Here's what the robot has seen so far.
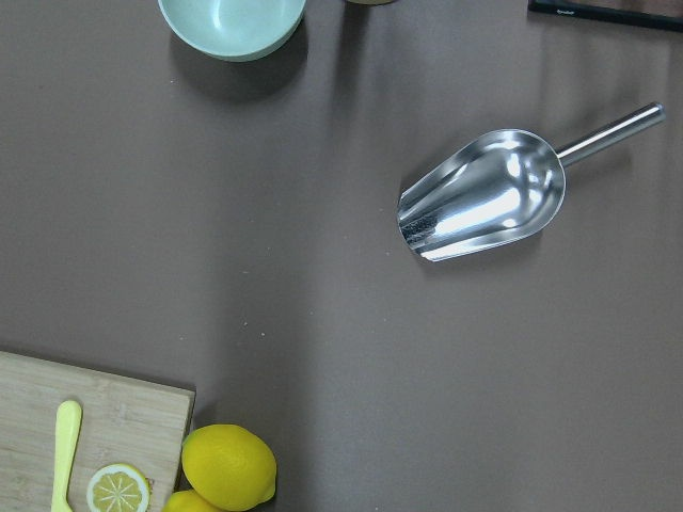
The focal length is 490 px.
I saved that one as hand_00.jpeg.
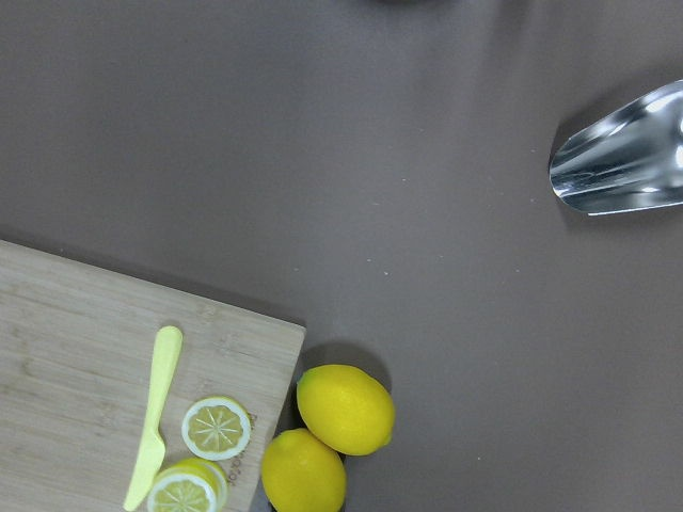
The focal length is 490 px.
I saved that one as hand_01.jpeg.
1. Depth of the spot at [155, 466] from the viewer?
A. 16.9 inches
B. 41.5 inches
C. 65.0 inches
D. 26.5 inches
A
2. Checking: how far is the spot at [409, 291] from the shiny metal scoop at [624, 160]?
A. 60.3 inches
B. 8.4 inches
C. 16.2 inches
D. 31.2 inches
B
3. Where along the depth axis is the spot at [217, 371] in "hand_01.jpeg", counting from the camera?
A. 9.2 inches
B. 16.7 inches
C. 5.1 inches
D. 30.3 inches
B
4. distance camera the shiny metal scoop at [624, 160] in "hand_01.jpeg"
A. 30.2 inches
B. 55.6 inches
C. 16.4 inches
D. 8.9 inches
C
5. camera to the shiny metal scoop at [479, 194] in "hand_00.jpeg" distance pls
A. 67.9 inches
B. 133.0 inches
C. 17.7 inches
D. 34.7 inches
C
